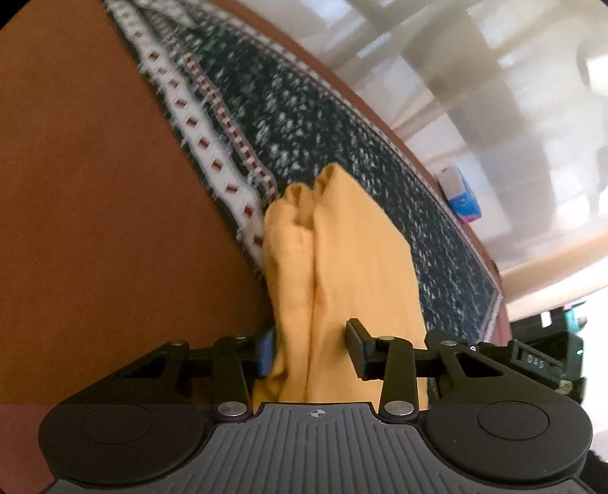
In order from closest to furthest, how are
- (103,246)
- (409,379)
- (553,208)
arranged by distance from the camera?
(409,379) < (103,246) < (553,208)

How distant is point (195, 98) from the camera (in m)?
0.18

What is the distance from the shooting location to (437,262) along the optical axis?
400 millimetres

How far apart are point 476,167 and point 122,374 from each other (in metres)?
0.72

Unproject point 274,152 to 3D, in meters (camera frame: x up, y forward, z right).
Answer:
(0.087, 0.220, -0.032)

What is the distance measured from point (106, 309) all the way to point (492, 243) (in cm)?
96.9

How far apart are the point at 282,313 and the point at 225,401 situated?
65 millimetres

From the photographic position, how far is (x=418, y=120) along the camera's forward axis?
495 mm

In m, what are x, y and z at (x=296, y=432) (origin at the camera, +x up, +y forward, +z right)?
(-0.037, 0.053, -0.004)

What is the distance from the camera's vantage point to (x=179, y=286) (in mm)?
135

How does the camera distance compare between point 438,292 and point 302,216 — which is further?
point 438,292

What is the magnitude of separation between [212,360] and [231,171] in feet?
0.45

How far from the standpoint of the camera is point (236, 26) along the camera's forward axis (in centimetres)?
25.0

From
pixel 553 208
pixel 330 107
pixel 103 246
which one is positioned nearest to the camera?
pixel 103 246

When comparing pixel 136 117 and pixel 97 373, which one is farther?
pixel 136 117

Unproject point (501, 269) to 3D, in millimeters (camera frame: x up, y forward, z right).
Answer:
(-41, 900, 701)

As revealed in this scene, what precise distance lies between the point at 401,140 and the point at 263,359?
0.55 m

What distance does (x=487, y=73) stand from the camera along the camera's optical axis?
0.37 metres

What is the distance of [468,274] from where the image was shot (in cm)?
51.4

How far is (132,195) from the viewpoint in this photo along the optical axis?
0.422 feet

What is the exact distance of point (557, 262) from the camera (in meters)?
0.73

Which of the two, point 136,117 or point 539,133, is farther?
point 539,133

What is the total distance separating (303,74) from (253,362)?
35.2 centimetres
